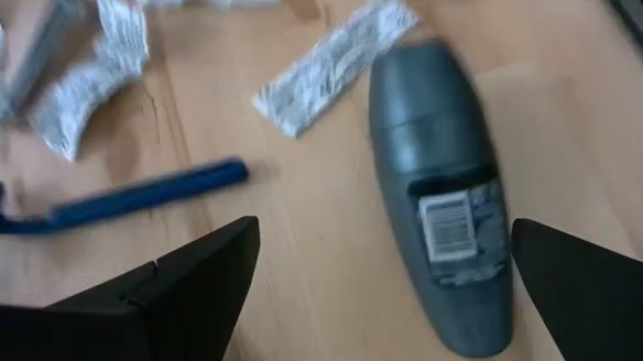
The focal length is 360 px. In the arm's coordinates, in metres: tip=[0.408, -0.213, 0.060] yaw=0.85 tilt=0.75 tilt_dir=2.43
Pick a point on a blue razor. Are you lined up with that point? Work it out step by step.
Blue razor: pixel (133, 198)
Where the gripper would land if lowered straight down: (381, 262)
Offset right in the image ≈ -0.104 m
Offset up in the image ≈ 0.026 m
Image right, in the arm's axes = (cos(yaw), sin(yaw)) = (cos(0.85), sin(0.85)) = (0.660, 0.751)
Image up, in the arm's axes = (-sin(yaw), cos(yaw)) = (-0.751, 0.660)
Move = offset right * image right + offset up * image up = -0.104 * (0.660, 0.751) + 0.026 * (-0.751, 0.660) = (-0.088, -0.061) m
Goal = tip + move = (0.408, -0.213) + (-0.088, -0.061) = (0.320, -0.274) m
Length of the move = sqrt((-0.088)^2 + (-0.061)^2) = 0.107 m
Lined up (within 0.02 m)? 0.107 >= 0.02, so no
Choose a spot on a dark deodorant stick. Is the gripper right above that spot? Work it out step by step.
Dark deodorant stick: pixel (440, 236)
Where the gripper would land if lowered straight down: (381, 262)
Offset right in the image ≈ 0.019 m
Offset up in the image ≈ 0.003 m
Image right, in the arm's axes = (cos(yaw), sin(yaw)) = (cos(0.85), sin(0.85)) = (0.660, 0.751)
Image up, in the arm's axes = (-sin(yaw), cos(yaw)) = (-0.751, 0.660)
Move = offset right * image right + offset up * image up = 0.019 * (0.660, 0.751) + 0.003 * (-0.751, 0.660) = (0.010, 0.016) m
Goal = tip + move = (0.408, -0.213) + (0.010, 0.016) = (0.418, -0.197) m
Length of the move = sqrt(0.010^2 + 0.016^2) = 0.019 m
Lined up (within 0.02 m)? 0.019 < 0.02, so yes
